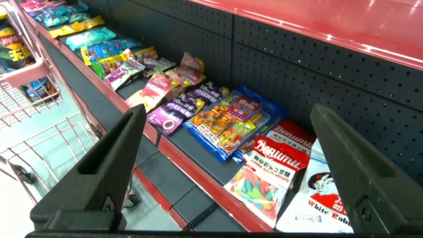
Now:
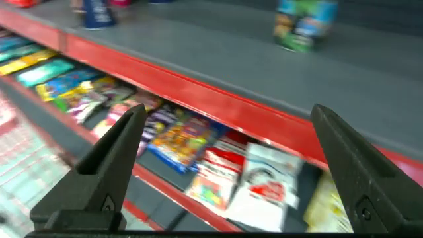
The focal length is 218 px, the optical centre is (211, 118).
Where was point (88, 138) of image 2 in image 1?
[122, 108]
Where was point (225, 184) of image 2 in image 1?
[278, 184]
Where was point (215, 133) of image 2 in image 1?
[267, 120]
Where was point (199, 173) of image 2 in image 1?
[246, 165]
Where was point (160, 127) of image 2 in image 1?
[201, 104]
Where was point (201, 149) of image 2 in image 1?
[249, 136]
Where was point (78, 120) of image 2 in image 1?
[114, 88]
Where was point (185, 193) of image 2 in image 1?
[224, 187]
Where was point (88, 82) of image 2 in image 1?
[130, 50]
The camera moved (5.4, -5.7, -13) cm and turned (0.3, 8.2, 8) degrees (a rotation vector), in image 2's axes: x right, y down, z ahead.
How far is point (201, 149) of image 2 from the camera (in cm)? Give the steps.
In image 1: (249, 136)
Lens distortion: small
Corrected for the turn = (249, 136) rotated by (-0.3, -8.2, -8) degrees = (220, 134)
Parallax in x = 220 - 201 = 19 px
Pixels from centre = 220 - 211 = 9 px
Depth = (focal length · move right - pixels from centre · move ahead) / parallax = (218 · 5.4 - 9 · (-13)) / 19 = (1177.2 - (-117)) / 19 = 1294.2 / 19 = 68.1 cm
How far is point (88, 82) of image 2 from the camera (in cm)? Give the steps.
In image 1: (130, 50)
Lens distortion: small
Corrected for the turn = (130, 50) rotated by (-0.3, -8.2, -8) degrees = (83, 62)
Parallax in y = 62 - 82 = -20 px
Pixels from centre = 62 - 118 = -56 px
Depth = (focal length · move down - pixels from centre · move ahead) / parallax = (218 · (-5.7) - (-56) · (-13)) / (-20) = (-1242.6 - 728) / (-20) = -1970.6 / (-20) = 98.5 cm
